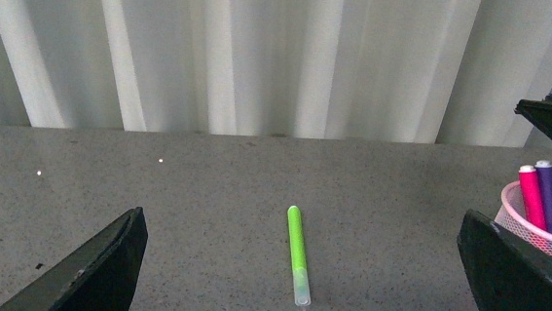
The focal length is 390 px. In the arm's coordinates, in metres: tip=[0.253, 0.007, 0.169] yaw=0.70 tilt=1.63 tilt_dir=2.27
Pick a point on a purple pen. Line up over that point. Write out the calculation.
Purple pen: pixel (543, 166)
Where the gripper would land: below the image
Error right in the image ≈ 0.258 m
Error up in the image ≈ 0.230 m
Image right, in the arm's axes = (cos(yaw), sin(yaw)) = (cos(0.70), sin(0.70)) = (0.765, 0.644)
Image up, in the arm's axes = (-sin(yaw), cos(yaw)) = (-0.644, 0.765)
Move = error right * image right + error up * image up = 0.258 * (0.765, 0.644) + 0.230 * (-0.644, 0.765) = (0.049, 0.342) m
New position = tip + move = (0.253, 0.007) + (0.049, 0.342) = (0.302, 0.349) m
Distance to move = sqrt(0.049^2 + 0.342^2) = 0.345 m
Lined up before the move (within 0.02 m)? 0.345 >= 0.02, so no
